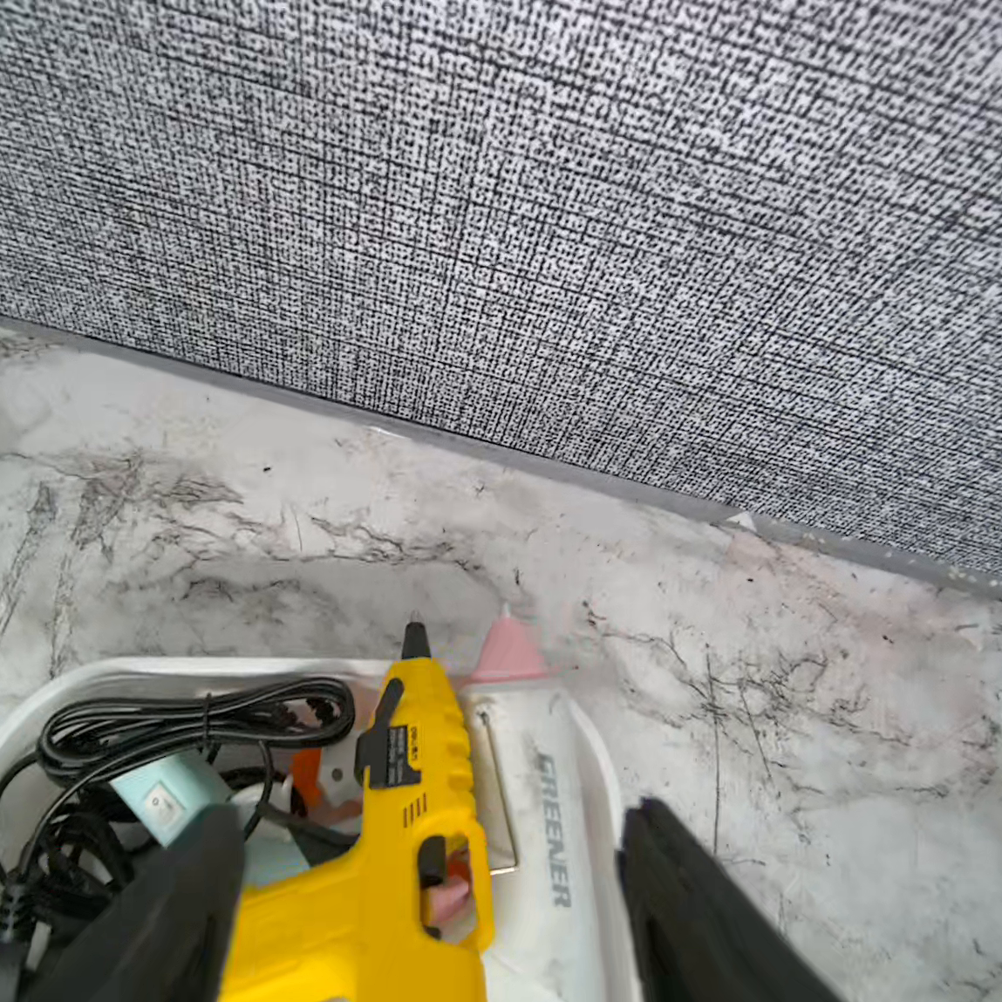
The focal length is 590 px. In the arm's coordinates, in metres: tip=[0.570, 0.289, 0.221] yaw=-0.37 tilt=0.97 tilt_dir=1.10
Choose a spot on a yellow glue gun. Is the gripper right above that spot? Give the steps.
Yellow glue gun: at (334, 935)
Spot straight below the gripper: (391, 847)
Error right in the picture ≈ -0.015 m
Error up in the picture ≈ -0.020 m
Picture right, in the arm's axes = (cos(yaw), sin(yaw)) = (cos(-0.37), sin(-0.37)) = (0.932, -0.362)
Picture up, in the arm's axes = (-sin(yaw), cos(yaw)) = (0.362, 0.932)
Move = error right × picture right + error up × picture up = -0.015 × (0.932, -0.362) + (-0.020) × (0.362, 0.932) = (-0.021, -0.013) m
Goal = tip + move = (0.570, 0.289) + (-0.021, -0.013) = (0.549, 0.276) m
Distance to move = √((-0.021)² + (-0.013)²) = 0.025 m
Lined up (within 0.02 m)? 0.025 ≥ 0.02, so no
